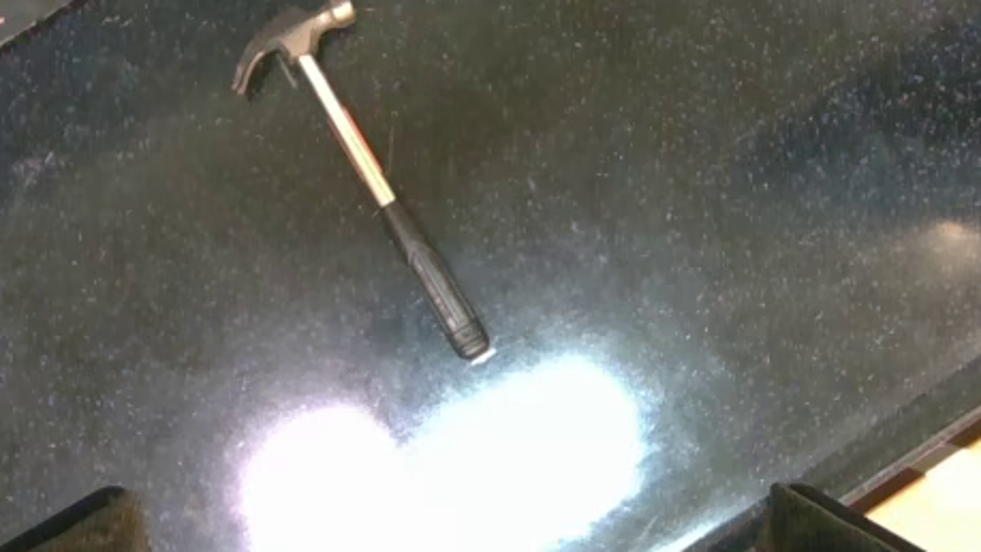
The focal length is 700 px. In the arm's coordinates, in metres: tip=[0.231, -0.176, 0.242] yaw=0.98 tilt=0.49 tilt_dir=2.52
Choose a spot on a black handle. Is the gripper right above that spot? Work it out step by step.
Black handle: pixel (464, 330)
Spot straight below the gripper: (451, 344)
Error right in the image: about 0.006 m
Error up in the image: about 0.007 m
Image right, in the arm's axes = (cos(yaw), sin(yaw)) = (cos(0.98), sin(0.98)) = (0.557, 0.830)
Image up, in the arm's axes = (-sin(yaw), cos(yaw)) = (-0.830, 0.557)
Move = error right * image right + error up * image up = 0.006 * (0.557, 0.830) + 0.007 * (-0.830, 0.557) = (-0.002, 0.009) m
Goal = tip + move = (0.231, -0.176) + (-0.002, 0.009) = (0.229, -0.167) m
Distance to move = sqrt((-0.002)^2 + 0.009^2) = 0.009 m
Lined up (within 0.02 m)? 0.009 < 0.02, so yes
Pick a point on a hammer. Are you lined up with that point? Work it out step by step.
Hammer: pixel (293, 31)
Spot straight below the gripper: (451, 344)
Error right in the image: about -0.076 m
Error up in the image: about 0.144 m
Image right, in the arm's axes = (cos(yaw), sin(yaw)) = (cos(0.98), sin(0.98)) = (0.557, 0.830)
Image up, in the arm's axes = (-sin(yaw), cos(yaw)) = (-0.830, 0.557)
Move = error right * image right + error up * image up = -0.076 * (0.557, 0.830) + 0.144 * (-0.830, 0.557) = (-0.162, 0.017) m
Goal = tip + move = (0.231, -0.176) + (-0.162, 0.017) = (0.069, -0.159) m
Distance to move = sqrt((-0.162)^2 + 0.017^2) = 0.163 m
Lined up (within 0.02 m)? 0.163 >= 0.02, so no
